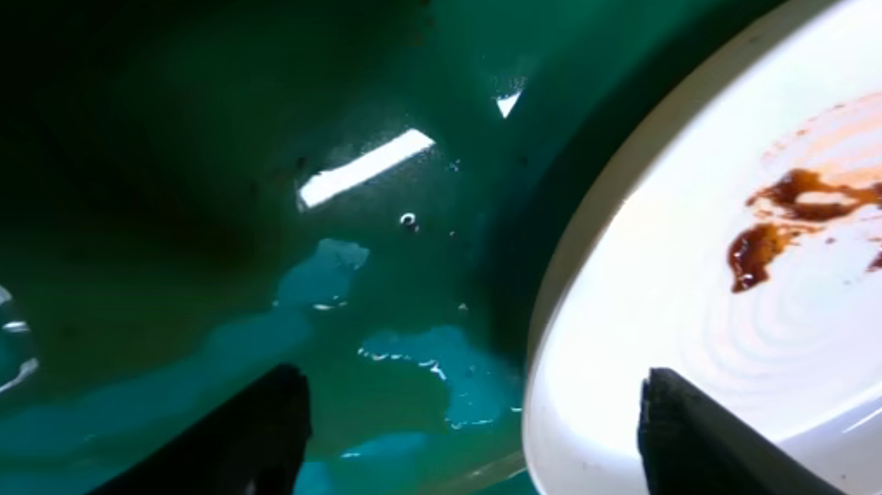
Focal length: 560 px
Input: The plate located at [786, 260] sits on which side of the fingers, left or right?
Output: right
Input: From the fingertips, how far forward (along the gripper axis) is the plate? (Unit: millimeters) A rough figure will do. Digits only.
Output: 50
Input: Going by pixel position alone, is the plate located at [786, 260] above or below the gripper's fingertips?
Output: above
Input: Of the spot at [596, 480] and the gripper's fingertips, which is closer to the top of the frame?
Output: the gripper's fingertips
